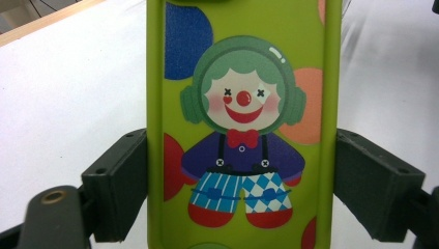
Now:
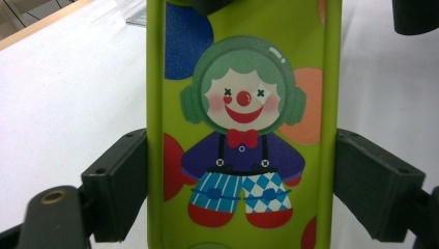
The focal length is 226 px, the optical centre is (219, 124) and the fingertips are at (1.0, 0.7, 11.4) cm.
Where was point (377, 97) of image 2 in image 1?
[378, 92]
